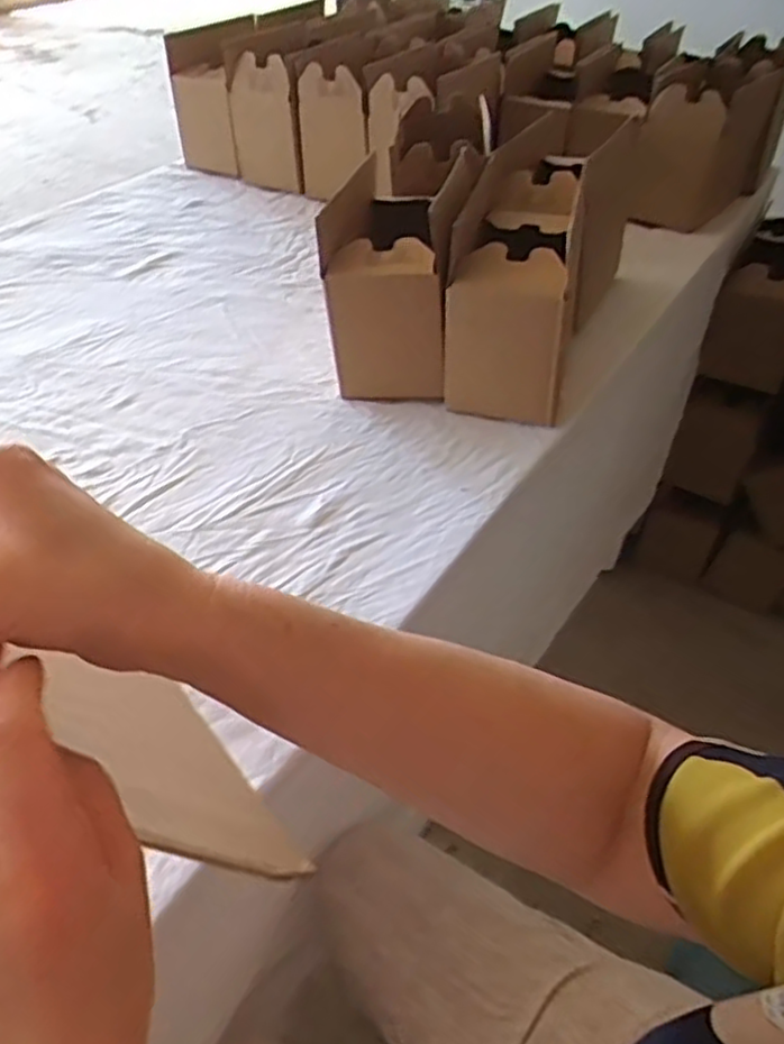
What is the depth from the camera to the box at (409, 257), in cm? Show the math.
Edge pixels: (467, 144), (422, 401)
Physical size across the view ≈ 26.6 cm
Size in pixels = sqrt((467 - 422)^2 + (401 - 144)^2) = 261 px
Focal length ≈ 770 px
Depth = focal length * physical size / size in pixels = 770 * 26.6 / 261 = 78.5 cm
